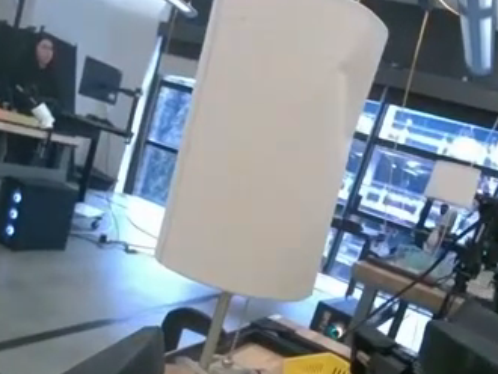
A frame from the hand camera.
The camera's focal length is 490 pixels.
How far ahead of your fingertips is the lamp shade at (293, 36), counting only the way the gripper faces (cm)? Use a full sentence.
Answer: Ignoring sideways offset, the lamp shade at (293, 36) is ahead of the fingertips along the gripper's pointing direction by 30.8 cm.
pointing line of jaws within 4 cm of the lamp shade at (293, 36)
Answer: No
